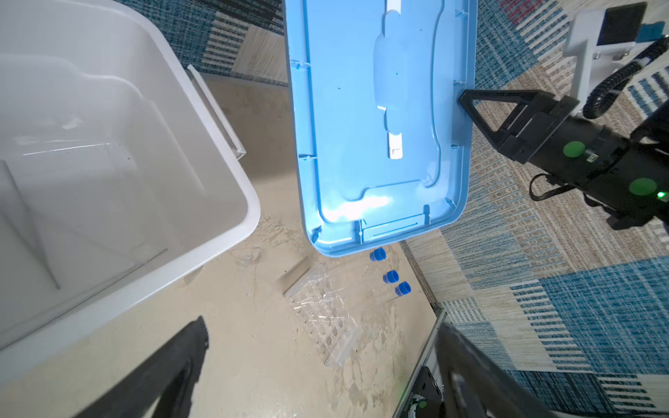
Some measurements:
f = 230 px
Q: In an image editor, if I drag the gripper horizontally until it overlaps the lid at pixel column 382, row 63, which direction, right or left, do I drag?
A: Right.
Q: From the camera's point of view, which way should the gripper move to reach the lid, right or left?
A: Right.
